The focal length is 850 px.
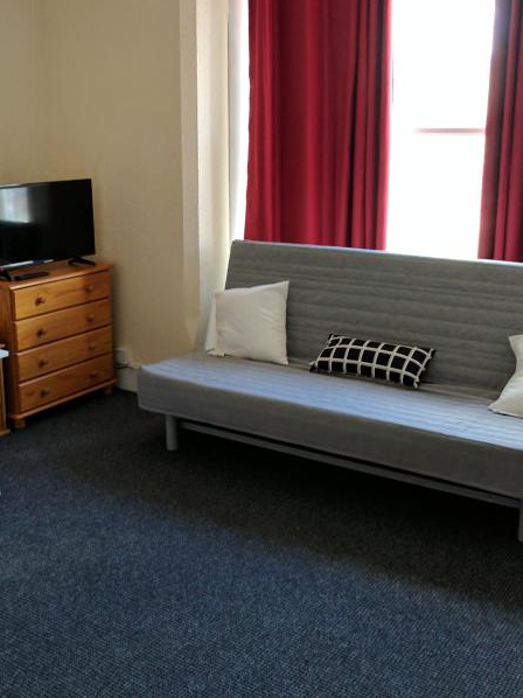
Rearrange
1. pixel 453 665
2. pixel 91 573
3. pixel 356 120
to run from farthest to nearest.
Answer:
pixel 356 120
pixel 91 573
pixel 453 665

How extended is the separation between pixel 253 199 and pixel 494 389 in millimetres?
1598

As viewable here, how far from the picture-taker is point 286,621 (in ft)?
8.57

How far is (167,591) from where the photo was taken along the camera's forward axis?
277 cm

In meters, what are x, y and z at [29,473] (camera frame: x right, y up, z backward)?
(-1.00, -0.54, -3.68)

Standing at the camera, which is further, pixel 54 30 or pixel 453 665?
pixel 54 30

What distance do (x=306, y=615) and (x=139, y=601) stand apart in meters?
0.52

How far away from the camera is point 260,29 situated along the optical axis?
13.7 feet

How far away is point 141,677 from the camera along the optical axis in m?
2.35

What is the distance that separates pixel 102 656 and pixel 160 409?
146 cm

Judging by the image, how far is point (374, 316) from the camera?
385cm

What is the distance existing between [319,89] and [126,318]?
5.26 feet

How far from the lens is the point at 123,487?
3536 mm

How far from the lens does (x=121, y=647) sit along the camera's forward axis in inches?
97.5

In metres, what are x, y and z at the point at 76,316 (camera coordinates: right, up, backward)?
(-0.96, 0.17, -4.35)

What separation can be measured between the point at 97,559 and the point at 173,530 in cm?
32

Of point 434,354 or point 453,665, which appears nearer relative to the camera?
point 453,665

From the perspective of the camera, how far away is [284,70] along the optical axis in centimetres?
425

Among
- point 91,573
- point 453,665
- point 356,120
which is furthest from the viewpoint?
point 356,120

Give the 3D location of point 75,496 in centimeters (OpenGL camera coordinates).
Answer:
(-75, -60, -345)

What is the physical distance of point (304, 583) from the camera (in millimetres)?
2832

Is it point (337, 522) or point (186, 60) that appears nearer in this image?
point (337, 522)

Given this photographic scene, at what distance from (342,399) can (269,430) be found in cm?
32
